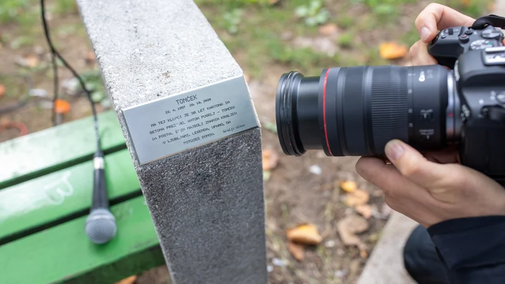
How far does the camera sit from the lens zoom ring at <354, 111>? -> 74.1 cm
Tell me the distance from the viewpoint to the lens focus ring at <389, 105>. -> 73.2 cm
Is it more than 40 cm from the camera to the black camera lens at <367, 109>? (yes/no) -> yes
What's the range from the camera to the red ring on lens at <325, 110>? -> 74.9 cm
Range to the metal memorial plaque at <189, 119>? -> 74.4 cm
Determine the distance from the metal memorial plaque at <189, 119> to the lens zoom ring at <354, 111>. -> 17.3 cm
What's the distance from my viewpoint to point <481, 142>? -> 69.4 cm
